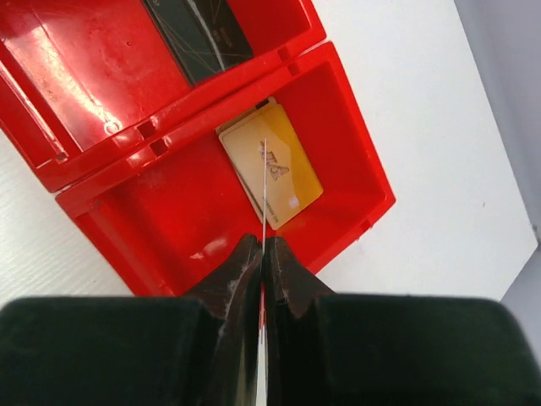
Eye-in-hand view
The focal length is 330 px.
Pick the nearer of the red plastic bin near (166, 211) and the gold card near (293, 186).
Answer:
The red plastic bin.
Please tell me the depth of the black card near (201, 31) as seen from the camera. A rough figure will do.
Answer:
0.24 m.
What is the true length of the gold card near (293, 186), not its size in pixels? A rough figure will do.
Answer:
0.09 m.
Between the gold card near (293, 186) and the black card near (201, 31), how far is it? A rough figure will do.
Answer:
0.14 m.
